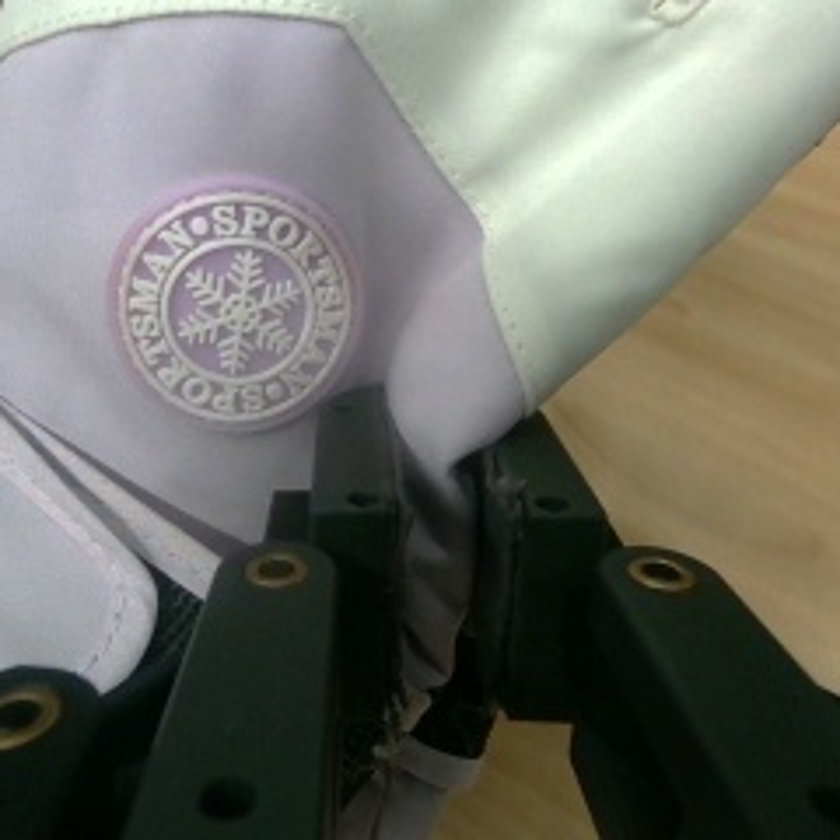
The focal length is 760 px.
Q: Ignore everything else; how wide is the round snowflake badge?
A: around 2.6 centimetres
